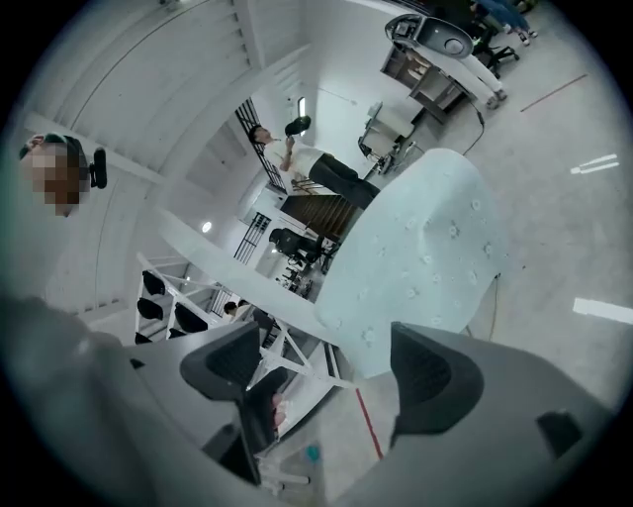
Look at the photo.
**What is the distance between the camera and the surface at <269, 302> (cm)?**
Around 131.7 cm

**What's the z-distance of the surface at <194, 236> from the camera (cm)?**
Around 132.4 cm

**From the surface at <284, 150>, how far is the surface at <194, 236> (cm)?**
Around 131.0 cm

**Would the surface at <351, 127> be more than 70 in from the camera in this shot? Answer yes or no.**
Yes

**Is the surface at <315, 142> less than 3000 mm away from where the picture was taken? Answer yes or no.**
No

